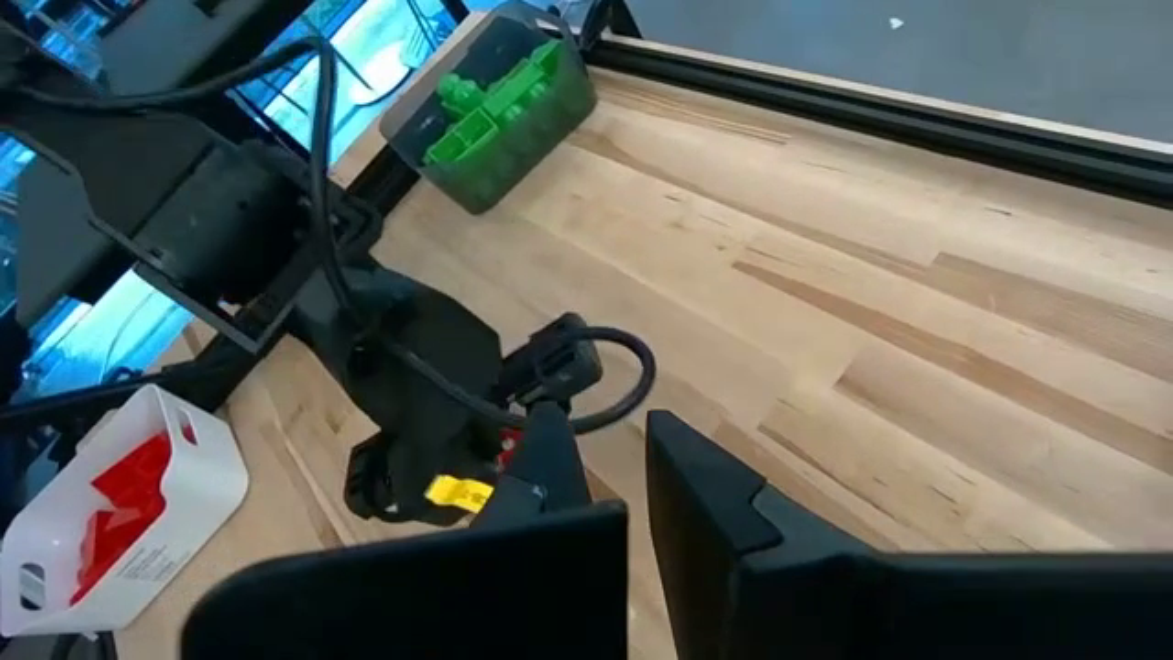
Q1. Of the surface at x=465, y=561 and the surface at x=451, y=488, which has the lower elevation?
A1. surface at x=451, y=488

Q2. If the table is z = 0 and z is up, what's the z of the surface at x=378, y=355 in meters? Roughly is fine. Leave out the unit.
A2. 0.21

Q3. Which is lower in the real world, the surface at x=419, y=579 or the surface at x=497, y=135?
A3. surface at x=497, y=135

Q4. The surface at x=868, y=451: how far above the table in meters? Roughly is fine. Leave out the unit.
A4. 0.00

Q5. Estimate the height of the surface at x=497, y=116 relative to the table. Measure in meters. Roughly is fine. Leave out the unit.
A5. 0.06

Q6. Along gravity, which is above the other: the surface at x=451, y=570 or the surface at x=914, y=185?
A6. surface at x=451, y=570

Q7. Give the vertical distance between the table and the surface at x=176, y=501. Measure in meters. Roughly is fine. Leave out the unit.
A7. 0.06

